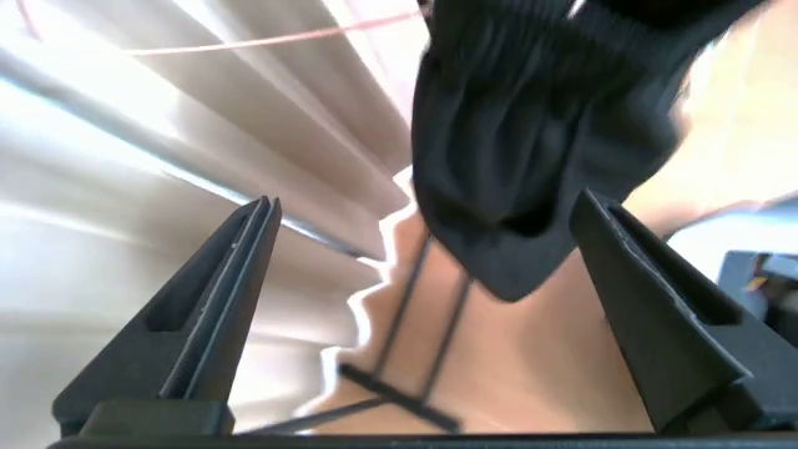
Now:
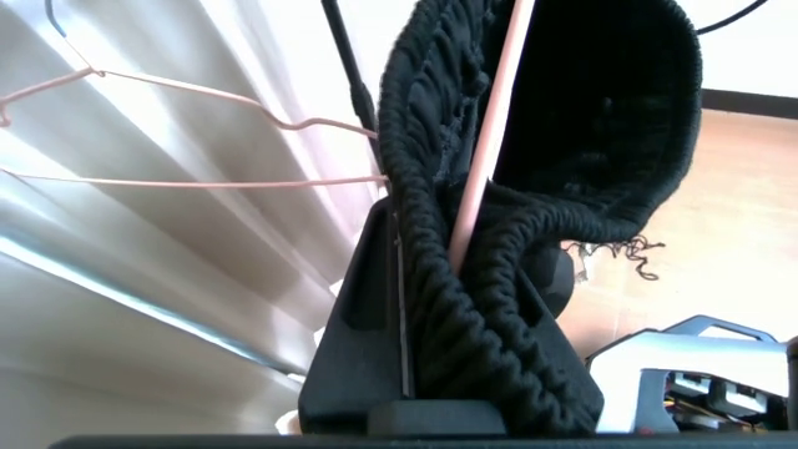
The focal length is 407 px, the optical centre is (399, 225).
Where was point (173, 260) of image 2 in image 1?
[237, 146]
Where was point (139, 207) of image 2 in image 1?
[196, 94]
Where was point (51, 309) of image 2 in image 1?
[138, 190]
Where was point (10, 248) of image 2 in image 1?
[92, 134]
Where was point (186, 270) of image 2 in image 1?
[250, 156]
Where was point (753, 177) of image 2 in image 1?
out of view
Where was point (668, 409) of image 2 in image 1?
[755, 291]
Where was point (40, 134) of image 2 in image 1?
[92, 18]
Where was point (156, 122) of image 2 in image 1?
[198, 1]
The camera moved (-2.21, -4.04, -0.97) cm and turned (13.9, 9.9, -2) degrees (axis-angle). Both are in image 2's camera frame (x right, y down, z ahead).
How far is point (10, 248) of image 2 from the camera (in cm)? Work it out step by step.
Same point in image 1: (92, 134)
Lens distortion: too large to triangulate
Depth by eye ≈ 44.0 cm
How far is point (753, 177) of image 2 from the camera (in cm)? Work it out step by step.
Same point in image 1: out of view, so can't triangulate
Depth by eye ≈ 134.4 cm
